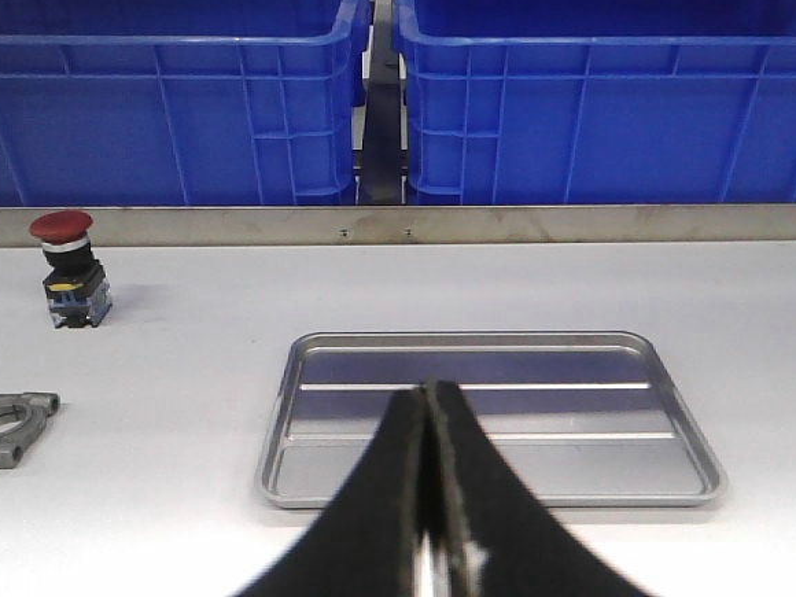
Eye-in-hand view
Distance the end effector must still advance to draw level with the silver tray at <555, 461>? 202mm more.
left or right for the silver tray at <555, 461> Right, judging by the image.
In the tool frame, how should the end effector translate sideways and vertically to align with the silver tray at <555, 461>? Move the gripper 70mm right and 160mm down.
